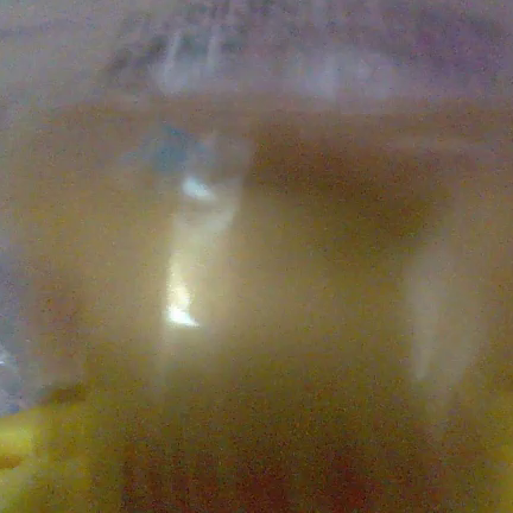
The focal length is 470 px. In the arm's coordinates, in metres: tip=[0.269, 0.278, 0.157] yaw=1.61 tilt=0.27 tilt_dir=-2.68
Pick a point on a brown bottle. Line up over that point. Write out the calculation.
Brown bottle: at (305, 239)
Going straight down, the gripper lands at: (330, 243)
Offset right in the picture ≈ -0.003 m
Offset up in the picture ≈ 0.024 m
Picture right, in the arm's axes = (cos(yaw), sin(yaw)) = (cos(1.61), sin(1.61)) = (-0.039, 0.999)
Picture up, in the arm's axes = (-sin(yaw), cos(yaw)) = (-0.999, -0.039)
Move = offset right × picture right + offset up × picture up = -0.003 × (-0.039, 0.999) + 0.024 × (-0.999, -0.039) = (-0.024, -0.004) m
Goal = tip + move = (0.269, 0.278) + (-0.024, -0.004) = (0.245, 0.274) m
Distance to move = √((-0.024)² + (-0.004)²) = 0.024 m
Lined up before moving (within 0.02 m)? 0.024 ≥ 0.02, so no
